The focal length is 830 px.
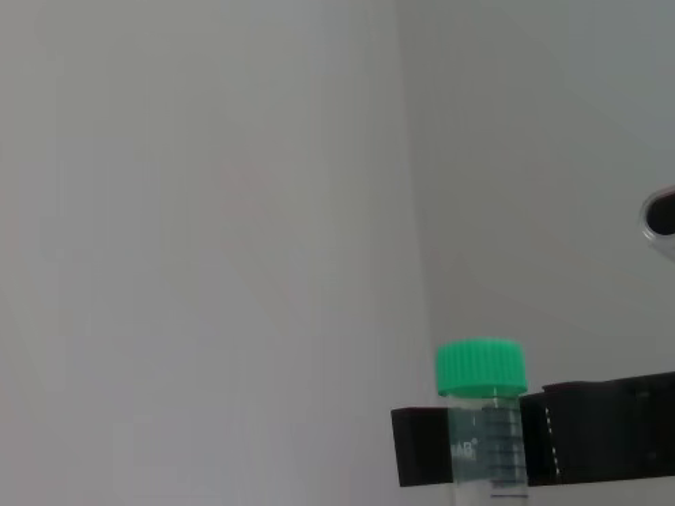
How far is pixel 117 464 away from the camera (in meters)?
0.606

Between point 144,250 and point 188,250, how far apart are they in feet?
0.160

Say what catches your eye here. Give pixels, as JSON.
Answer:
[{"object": "capped tube", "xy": [483, 370]}]

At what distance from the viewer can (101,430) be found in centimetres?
60.0

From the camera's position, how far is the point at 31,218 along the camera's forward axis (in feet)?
1.904

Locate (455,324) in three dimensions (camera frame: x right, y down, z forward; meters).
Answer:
(0.133, 0.081, 0.948)

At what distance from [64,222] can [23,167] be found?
49 mm

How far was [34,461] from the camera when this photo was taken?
1.804ft

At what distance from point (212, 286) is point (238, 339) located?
0.054 meters

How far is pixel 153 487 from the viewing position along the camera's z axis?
0.627 m

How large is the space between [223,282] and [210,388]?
0.096m

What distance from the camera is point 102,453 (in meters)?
0.596

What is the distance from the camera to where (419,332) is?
3.198ft

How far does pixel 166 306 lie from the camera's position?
673 mm

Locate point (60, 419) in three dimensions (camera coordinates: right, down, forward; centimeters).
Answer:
(-19.2, 11.6, 57.3)
